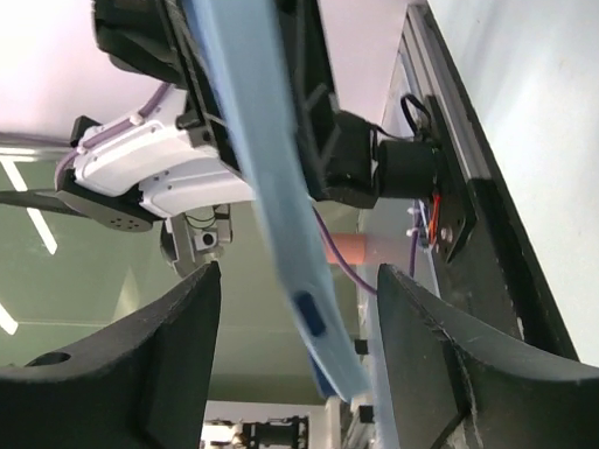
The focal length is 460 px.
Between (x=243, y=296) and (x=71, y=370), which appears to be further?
(x=243, y=296)

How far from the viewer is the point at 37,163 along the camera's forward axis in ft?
2.863

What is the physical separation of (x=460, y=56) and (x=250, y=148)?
1.378ft

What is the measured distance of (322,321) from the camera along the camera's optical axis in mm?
137

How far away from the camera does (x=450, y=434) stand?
0.248 feet

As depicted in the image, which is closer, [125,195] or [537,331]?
[537,331]

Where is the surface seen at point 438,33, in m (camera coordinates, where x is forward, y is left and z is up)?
(0.551, -0.170, 0.234)

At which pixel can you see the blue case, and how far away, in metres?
(263,158), 0.105 metres

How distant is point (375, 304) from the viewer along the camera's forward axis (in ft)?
2.663

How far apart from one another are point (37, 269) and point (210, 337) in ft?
4.874

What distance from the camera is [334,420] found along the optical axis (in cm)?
104.5

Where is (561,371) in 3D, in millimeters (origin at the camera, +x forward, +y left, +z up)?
(63, -36, -20)

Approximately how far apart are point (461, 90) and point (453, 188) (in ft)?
0.345

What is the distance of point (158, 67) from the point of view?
0.300 m

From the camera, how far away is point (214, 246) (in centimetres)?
101.9

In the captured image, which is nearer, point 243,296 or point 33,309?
point 243,296

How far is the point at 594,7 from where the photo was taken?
0.248m

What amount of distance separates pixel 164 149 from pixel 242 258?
824 mm
